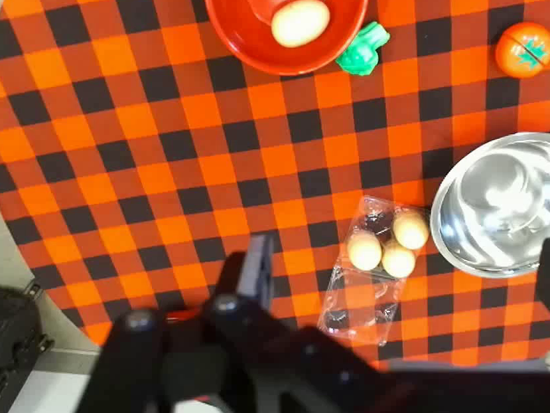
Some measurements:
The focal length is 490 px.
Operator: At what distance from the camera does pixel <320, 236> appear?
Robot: 68.7 centimeters
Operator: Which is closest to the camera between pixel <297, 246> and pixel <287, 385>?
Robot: pixel <287, 385>
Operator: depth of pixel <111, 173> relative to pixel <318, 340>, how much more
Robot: 56.3 centimeters
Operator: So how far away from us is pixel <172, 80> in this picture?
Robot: 59.3 centimeters
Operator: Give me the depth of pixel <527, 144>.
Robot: 57.2 centimeters
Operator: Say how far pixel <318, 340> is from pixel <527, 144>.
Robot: 57.1 centimeters
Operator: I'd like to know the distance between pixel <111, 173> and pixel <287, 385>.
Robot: 61.4 centimeters
